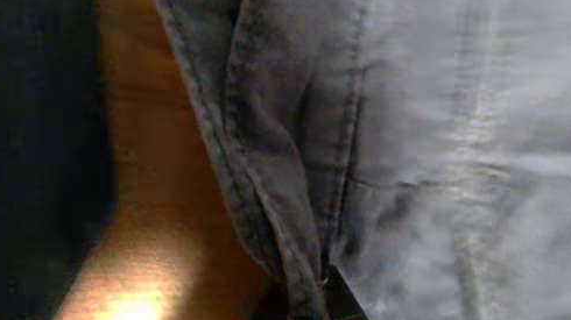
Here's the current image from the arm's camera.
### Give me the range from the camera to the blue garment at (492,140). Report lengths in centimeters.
Roughly 15 centimeters from the viewpoint.

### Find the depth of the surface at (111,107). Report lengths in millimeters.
Close to 100 millimeters.

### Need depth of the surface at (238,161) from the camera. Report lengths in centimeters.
About 10 centimeters.

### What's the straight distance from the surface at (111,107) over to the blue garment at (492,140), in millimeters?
That's roughly 142 millimeters.

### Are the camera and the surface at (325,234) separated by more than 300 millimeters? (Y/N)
N.

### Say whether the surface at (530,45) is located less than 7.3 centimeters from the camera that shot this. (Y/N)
N.

